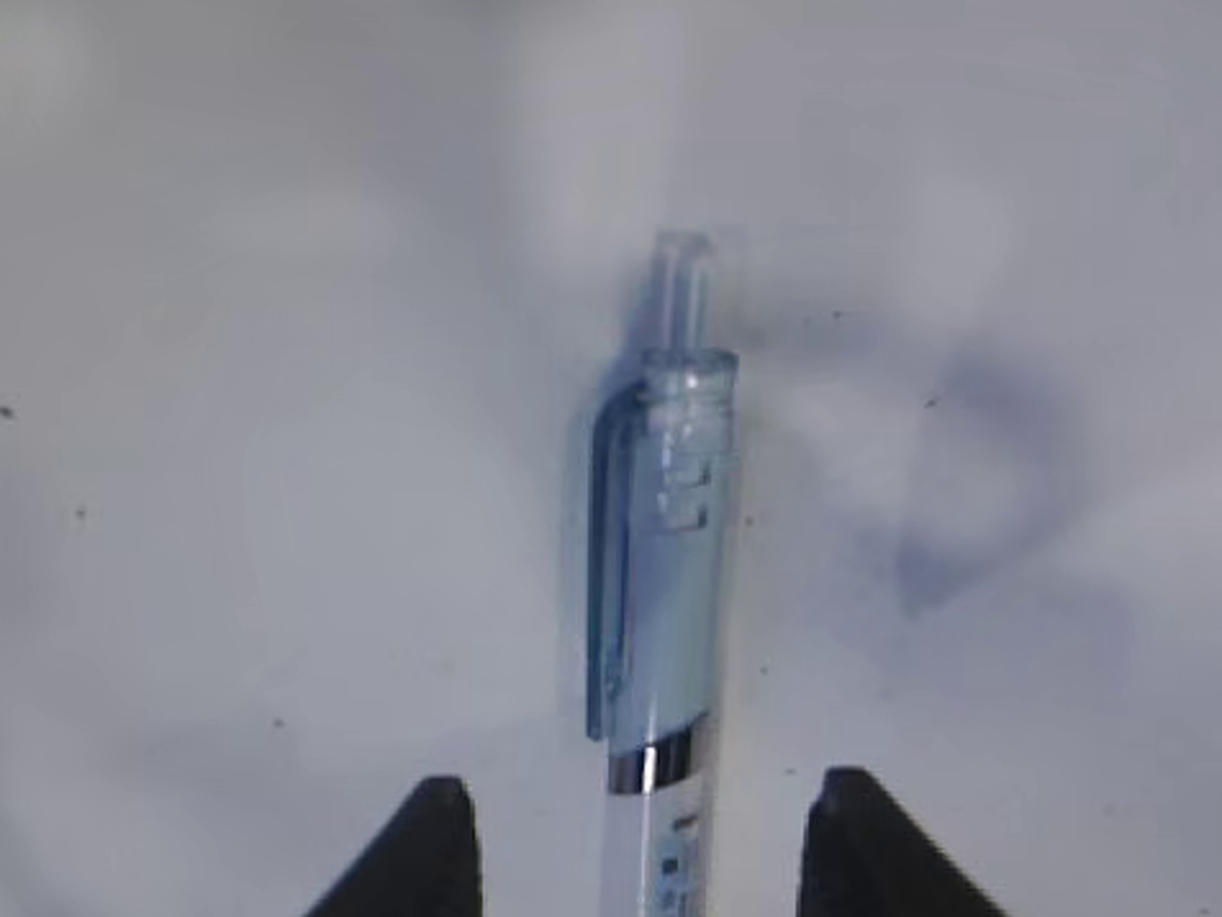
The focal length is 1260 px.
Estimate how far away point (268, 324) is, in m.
0.15
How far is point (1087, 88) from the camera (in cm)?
12.8
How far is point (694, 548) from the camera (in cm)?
14.0
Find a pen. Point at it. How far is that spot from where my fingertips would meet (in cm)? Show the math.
Where the fingertips would meet: pixel (629, 808), depth ≈ 12.1 cm
Pen: pixel (663, 445), depth ≈ 13.9 cm
Forward = object depth − fingertip depth = 13.9 − 12.1 = 1.8 cm
Right of the fingertips ≈ 0.4 cm
Down from the fingertips ≈ -3.6 cm
Total distance = √(forward² + right² + down²) = √(1.8² + 0.4² + (-3.6)²) = 4.0 cm
